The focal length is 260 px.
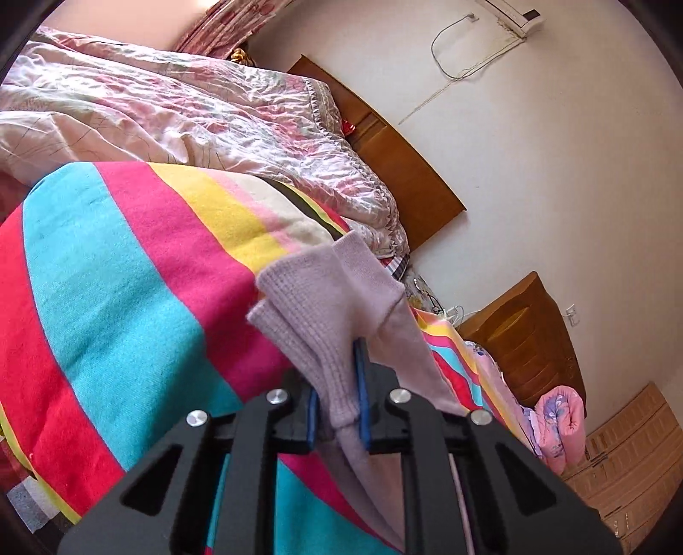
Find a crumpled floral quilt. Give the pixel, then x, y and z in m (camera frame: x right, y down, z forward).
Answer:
(170, 111), at (-0.305, -0.305, 0.325)

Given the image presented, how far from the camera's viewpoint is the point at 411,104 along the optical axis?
52.75 inches

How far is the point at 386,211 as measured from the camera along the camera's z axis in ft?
4.20

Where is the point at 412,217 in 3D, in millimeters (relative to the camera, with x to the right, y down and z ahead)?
(438, -388, 1535)

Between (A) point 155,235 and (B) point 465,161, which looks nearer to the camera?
(A) point 155,235

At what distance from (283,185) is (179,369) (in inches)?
10.45

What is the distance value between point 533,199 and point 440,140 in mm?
711

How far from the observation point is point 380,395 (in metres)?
0.08

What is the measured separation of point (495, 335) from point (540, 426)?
816 millimetres

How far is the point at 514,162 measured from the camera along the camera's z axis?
49.52 inches

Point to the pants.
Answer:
[324,299]

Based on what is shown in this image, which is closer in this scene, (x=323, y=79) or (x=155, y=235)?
(x=155, y=235)

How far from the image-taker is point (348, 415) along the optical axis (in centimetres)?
8.3

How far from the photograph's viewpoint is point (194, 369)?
3.74 inches

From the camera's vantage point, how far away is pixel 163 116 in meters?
0.31

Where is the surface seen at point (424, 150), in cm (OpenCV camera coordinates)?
(52.0, -80.6, 141.8)

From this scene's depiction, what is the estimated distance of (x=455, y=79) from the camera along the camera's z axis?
1188 millimetres

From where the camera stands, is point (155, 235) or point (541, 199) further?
point (541, 199)

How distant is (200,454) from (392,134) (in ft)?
5.52
